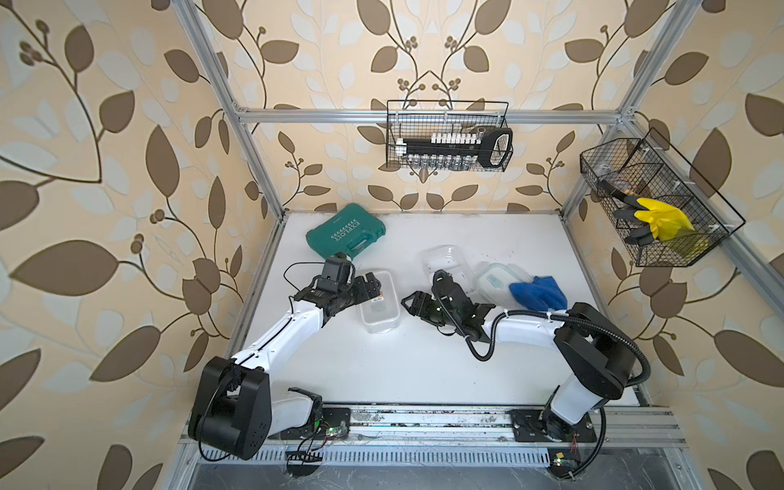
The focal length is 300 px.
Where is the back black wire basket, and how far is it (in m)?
(452, 136), 0.827 m
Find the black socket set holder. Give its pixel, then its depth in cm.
(444, 150), 86.4 cm
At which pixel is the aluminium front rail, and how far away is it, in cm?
(368, 426), 76.3 cm
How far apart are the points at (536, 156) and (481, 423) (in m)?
0.867
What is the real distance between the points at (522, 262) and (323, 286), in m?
0.726
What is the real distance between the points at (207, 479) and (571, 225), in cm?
141.7
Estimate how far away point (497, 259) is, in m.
1.085
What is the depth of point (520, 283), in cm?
99.4
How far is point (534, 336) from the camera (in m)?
0.541
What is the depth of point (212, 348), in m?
0.836
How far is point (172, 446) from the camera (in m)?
0.722
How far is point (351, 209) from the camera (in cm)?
119.7
